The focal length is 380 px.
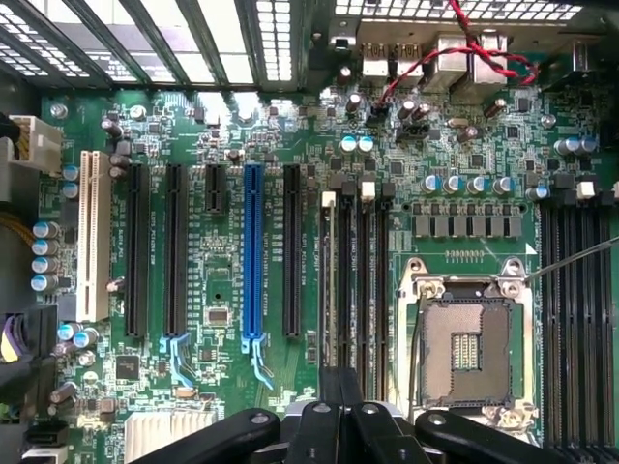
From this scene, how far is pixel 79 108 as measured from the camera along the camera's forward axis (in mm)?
204

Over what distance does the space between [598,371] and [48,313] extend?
0.298 m

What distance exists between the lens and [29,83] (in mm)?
198

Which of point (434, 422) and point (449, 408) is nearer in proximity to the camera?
point (434, 422)

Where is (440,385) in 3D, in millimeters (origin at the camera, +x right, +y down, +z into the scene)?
(72, 81, 206)

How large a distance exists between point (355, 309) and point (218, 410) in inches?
3.58

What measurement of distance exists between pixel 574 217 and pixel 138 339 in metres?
0.249

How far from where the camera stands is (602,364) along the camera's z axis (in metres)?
0.209

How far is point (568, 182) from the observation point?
8.17 inches

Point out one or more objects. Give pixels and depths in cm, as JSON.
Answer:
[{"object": "CPU socket", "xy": [470, 353], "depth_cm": 20.8}]

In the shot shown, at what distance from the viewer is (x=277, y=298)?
0.206m

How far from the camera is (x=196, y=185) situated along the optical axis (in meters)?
0.206

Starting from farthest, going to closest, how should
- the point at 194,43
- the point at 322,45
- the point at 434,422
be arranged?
the point at 322,45 > the point at 194,43 > the point at 434,422

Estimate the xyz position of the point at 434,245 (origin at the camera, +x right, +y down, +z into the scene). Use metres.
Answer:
(0.070, 0.005, 0.210)

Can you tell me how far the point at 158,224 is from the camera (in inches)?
8.05

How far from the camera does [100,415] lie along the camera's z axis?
0.653ft

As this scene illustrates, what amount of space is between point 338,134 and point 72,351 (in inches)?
7.16

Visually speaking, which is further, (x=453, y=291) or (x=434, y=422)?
(x=453, y=291)
